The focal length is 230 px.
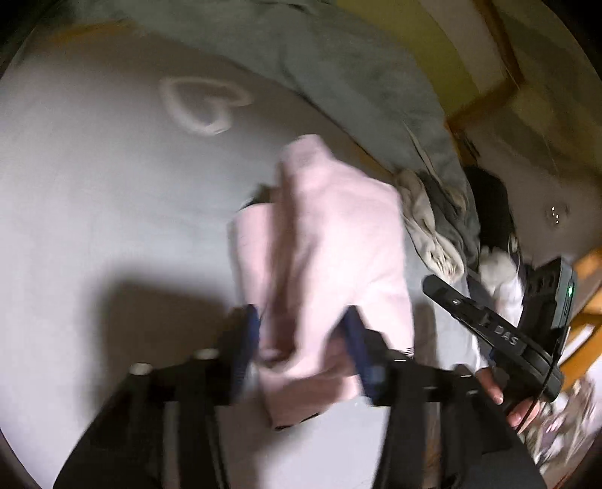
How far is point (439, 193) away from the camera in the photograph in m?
0.37

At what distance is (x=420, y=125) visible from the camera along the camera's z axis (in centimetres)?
52.5

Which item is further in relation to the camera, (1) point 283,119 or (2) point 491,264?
(2) point 491,264

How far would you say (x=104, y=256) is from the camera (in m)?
0.09

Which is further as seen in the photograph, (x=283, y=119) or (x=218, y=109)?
(x=283, y=119)

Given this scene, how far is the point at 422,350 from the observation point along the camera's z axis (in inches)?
10.16

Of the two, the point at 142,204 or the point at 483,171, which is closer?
the point at 142,204

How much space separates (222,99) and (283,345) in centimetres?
26.7

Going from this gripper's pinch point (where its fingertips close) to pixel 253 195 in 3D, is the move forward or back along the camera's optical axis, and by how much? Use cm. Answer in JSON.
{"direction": "forward", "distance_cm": 5.1}

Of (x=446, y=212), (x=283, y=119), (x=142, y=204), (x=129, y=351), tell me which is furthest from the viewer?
(x=446, y=212)

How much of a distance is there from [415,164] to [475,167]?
1.695ft

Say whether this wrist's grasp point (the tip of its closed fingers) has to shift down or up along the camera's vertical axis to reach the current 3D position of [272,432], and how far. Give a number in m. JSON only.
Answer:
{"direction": "down", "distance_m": 0.072}

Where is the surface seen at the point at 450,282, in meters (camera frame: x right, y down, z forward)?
(0.315, 0.065, 0.404)

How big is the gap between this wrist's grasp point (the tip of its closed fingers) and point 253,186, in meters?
0.11

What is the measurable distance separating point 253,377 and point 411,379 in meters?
0.09

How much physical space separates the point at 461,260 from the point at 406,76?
0.58m

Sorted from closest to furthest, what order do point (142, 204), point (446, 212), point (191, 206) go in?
1. point (142, 204)
2. point (191, 206)
3. point (446, 212)

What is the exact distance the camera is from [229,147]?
0.620 ft

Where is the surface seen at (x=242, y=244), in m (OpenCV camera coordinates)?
(-0.035, -0.004, 0.140)

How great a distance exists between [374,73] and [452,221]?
480 mm

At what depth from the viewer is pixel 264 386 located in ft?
0.38

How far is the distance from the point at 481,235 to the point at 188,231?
2.748 ft

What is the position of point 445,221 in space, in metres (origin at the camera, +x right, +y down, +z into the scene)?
(0.263, -0.054, 0.353)

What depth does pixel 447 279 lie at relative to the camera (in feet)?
1.32

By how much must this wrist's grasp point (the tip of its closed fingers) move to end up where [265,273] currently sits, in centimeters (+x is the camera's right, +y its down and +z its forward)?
(-1.9, -2.2, 0.2)

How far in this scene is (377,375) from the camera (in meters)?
0.07

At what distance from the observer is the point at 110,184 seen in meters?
0.10
